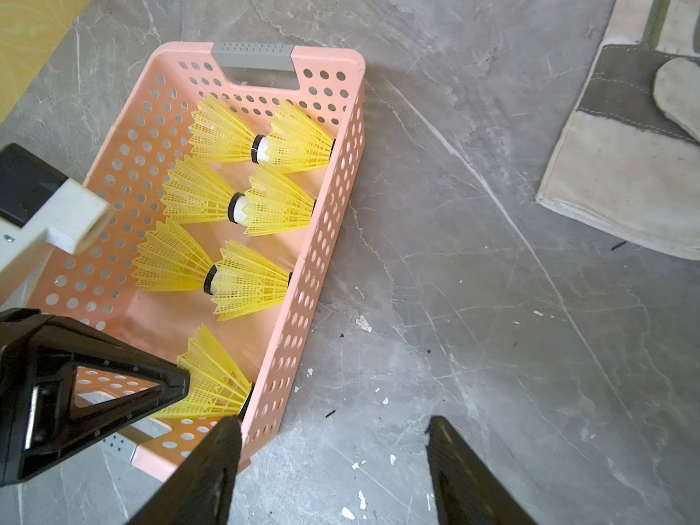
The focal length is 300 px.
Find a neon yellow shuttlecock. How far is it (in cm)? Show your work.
Location: (301, 143)
Opposite edges: (277, 168), (313, 121)
Apparent span = sqrt((313 - 277)^2 + (168 - 121)^2) = 59 px
True span: about 5.2 cm
Depth = focal length * true span / apparent span = 300 * 5.2 / 59 = 26.4 cm
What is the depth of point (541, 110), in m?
0.270
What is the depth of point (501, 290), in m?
0.236
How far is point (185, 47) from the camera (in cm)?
26.8
